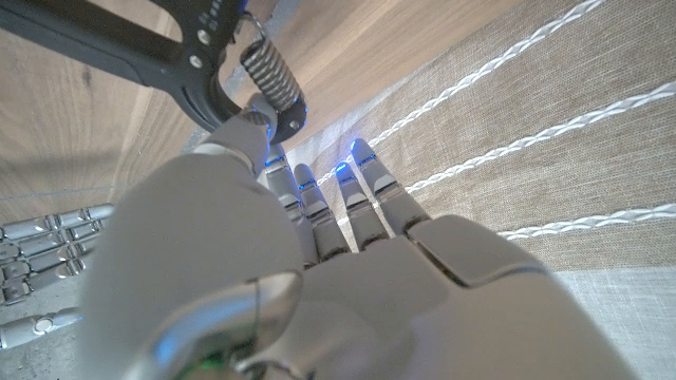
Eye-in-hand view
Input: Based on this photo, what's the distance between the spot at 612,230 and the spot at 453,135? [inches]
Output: about 7.3 inches
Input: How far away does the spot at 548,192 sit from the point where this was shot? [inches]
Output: about 10.8 inches
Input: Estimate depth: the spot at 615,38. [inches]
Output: about 8.9 inches
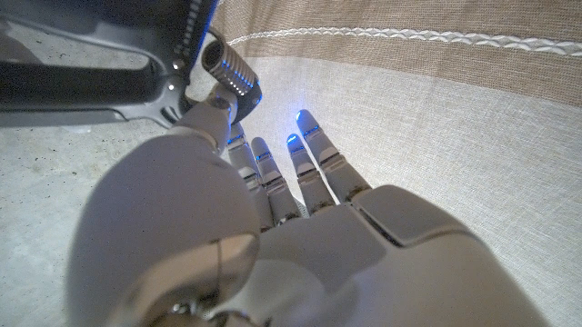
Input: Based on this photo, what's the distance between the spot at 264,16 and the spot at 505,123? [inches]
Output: about 20.9 inches
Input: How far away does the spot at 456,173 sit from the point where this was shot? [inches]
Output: about 13.9 inches
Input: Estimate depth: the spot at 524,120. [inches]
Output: about 10.6 inches
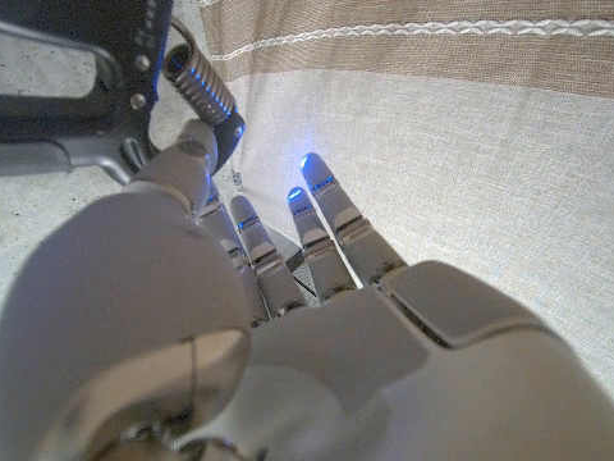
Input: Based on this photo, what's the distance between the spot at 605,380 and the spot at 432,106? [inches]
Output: about 16.5 inches
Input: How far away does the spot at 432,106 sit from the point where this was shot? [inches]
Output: about 16.4 inches
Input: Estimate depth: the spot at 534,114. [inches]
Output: about 13.5 inches
